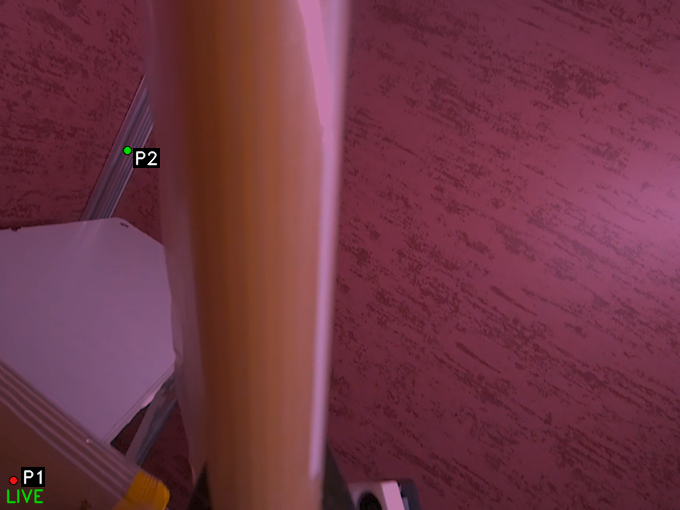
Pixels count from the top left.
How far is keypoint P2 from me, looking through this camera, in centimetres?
61.5

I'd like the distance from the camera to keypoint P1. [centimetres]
14.5

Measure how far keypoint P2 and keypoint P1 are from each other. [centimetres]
58.1

